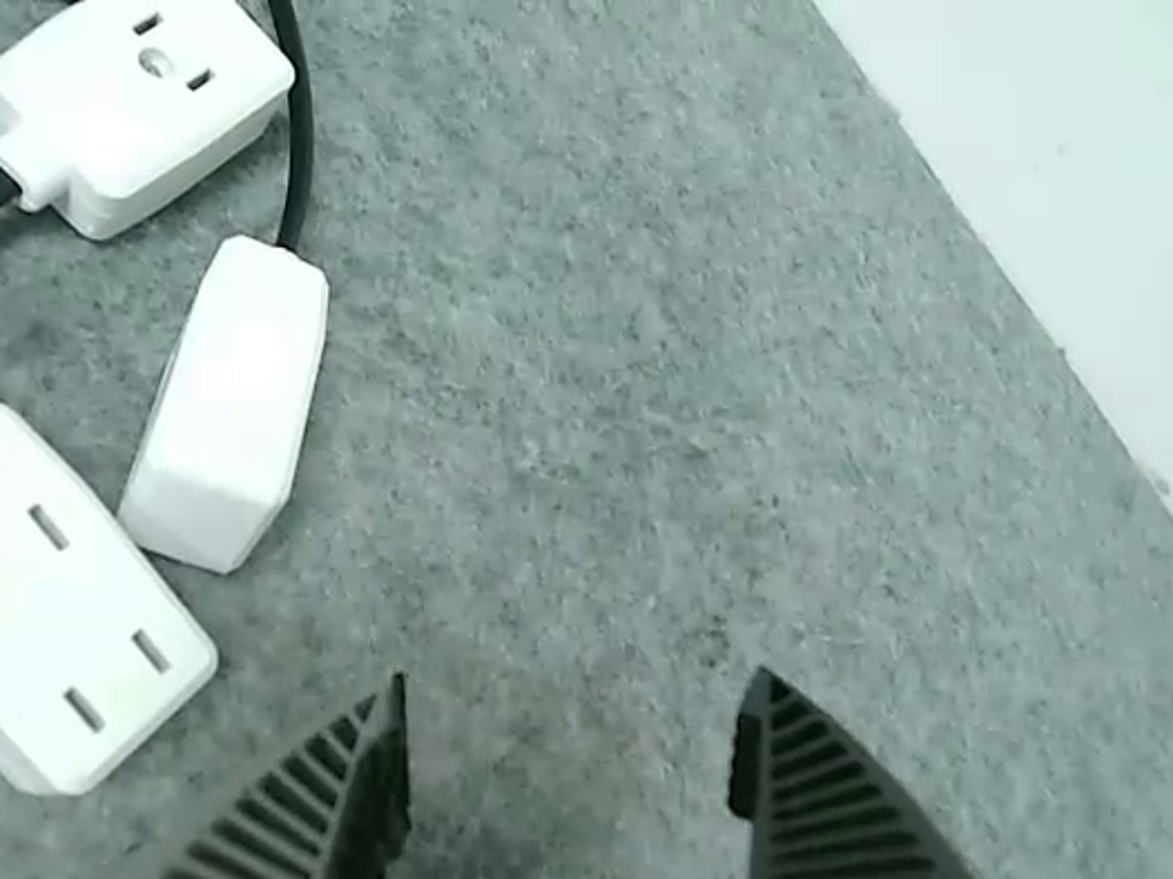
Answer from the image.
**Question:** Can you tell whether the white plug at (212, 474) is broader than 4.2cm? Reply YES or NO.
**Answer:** NO

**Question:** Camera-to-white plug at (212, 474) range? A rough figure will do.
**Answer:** 15cm

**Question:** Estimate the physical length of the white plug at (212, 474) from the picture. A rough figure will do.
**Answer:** 5cm

